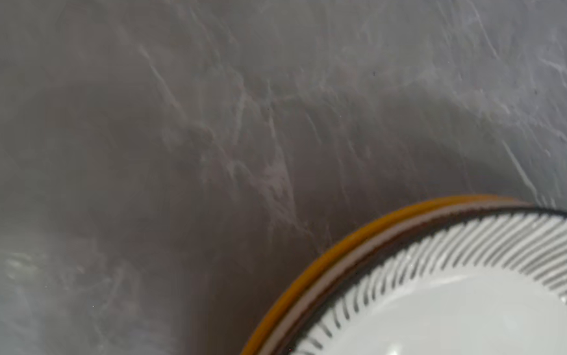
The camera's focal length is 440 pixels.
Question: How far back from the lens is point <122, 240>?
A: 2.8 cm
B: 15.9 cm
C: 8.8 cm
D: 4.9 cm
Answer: B

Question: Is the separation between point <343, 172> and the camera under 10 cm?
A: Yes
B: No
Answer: B

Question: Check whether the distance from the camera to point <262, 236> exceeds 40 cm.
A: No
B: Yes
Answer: A

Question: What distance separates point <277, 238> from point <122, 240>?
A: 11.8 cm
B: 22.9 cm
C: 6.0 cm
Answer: C

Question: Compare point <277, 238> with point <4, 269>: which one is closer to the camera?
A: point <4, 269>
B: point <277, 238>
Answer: A

